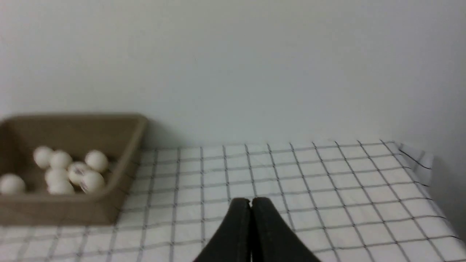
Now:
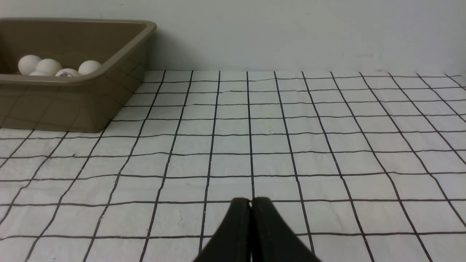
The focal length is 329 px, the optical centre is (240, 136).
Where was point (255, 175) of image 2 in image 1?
hidden
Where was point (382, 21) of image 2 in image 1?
[327, 106]
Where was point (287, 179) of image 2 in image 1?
hidden
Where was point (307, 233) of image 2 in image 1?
out of view
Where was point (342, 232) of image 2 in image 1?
out of view
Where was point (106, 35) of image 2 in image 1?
[107, 133]
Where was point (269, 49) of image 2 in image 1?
[241, 130]
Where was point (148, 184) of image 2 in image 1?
out of view
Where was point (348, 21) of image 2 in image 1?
[301, 108]
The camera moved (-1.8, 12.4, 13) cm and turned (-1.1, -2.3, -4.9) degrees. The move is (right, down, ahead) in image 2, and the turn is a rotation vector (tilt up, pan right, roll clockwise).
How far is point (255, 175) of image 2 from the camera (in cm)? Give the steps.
In image 1: hidden, so can't triangulate
Depth by eye ≈ 35.8 cm
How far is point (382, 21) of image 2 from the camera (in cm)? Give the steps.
In image 1: (327, 106)
Lens distortion: small
Corrected for the turn = (327, 106) rotated by (1.1, 2.3, 4.9) degrees = (344, 107)
Shift in y = 107 - 21 = 86 px
Pixels from centre = 107 - 136 = -29 px
Depth = (focal length · move down - pixels from centre · move ahead) / shift = (329 · 12.4 - (-29) · 13) / 86 = (4079.6 - (-377)) / 86 = 4456.6 / 86 = 51.8 cm
